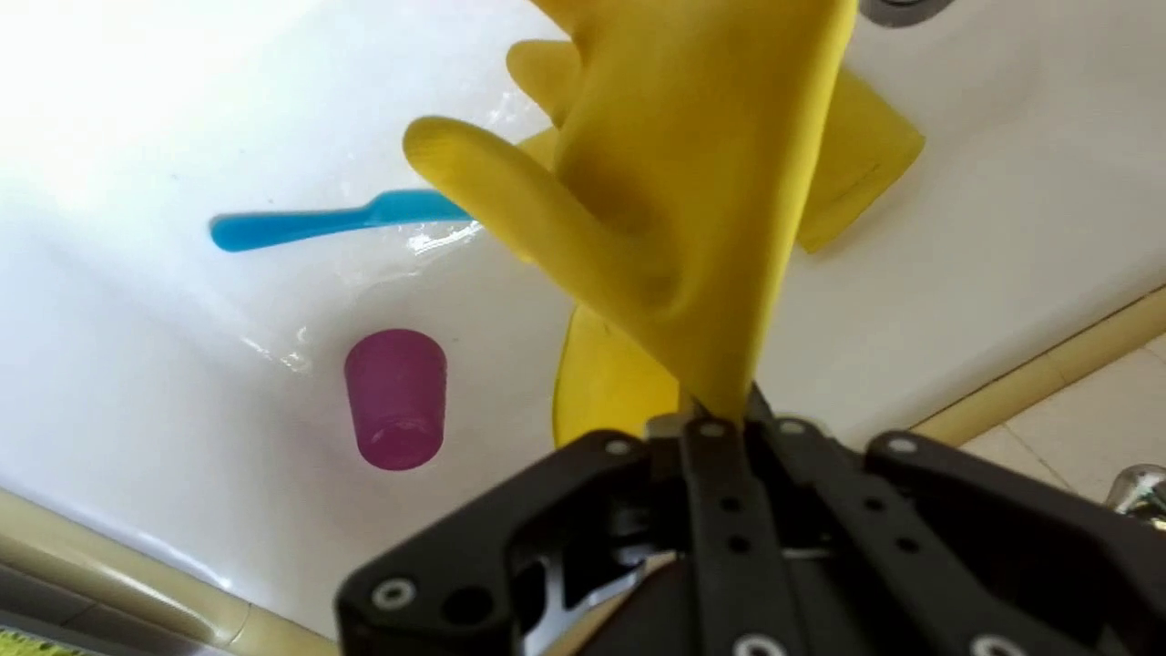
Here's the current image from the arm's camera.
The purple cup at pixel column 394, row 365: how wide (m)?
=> approx. 0.065 m
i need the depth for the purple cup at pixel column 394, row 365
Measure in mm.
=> approx. 472 mm
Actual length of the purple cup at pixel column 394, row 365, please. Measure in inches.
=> approx. 4.1 in
